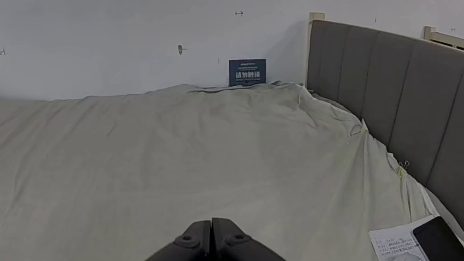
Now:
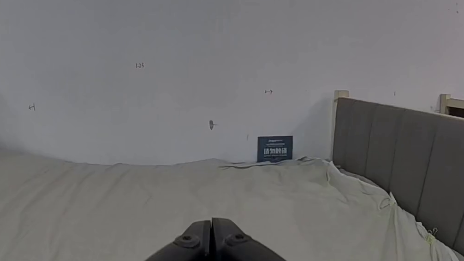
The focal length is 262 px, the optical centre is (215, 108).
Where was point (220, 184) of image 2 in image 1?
[187, 108]
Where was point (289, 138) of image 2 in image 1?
[262, 61]
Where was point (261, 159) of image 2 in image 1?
[233, 83]
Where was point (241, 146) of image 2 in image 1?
[213, 71]
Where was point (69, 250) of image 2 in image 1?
[33, 185]
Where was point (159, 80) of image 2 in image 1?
[124, 7]
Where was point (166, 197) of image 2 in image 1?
[131, 124]
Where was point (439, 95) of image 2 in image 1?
[423, 28]
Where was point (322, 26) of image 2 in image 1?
out of view
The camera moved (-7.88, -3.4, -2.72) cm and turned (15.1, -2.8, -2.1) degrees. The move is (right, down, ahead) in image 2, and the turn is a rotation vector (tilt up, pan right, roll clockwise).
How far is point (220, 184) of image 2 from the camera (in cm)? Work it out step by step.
Same point in image 1: (187, 108)
Lens distortion: small
Without the rotation = (187, 108) rotated by (-15.1, 2.8, 2.1) degrees = (198, 178)
Parallax in x = 198 - 220 = -22 px
Pixels from centre = 198 - 215 = -17 px
Depth = (focal length · move right - pixels from centre · move ahead) / parallax = (262 · (-7.88) - (-17) · (-2.72)) / (-22) = (-2064.56 - 46.24) / (-22) = -2110.8 / (-22) = 95.9 cm
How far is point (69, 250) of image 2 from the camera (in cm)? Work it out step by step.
Same point in image 1: (33, 185)
Lens distortion: too large to triangulate
Estimated depth ≈ 49.8 cm
